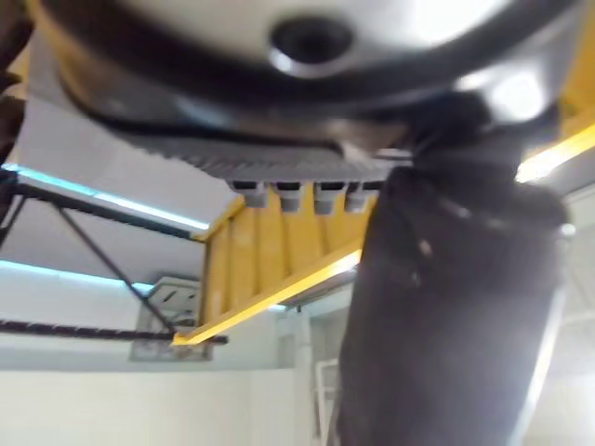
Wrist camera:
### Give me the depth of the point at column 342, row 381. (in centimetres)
6.2

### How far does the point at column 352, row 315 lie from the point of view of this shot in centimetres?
6.0

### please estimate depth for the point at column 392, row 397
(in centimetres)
5.4

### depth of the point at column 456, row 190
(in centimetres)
5.2

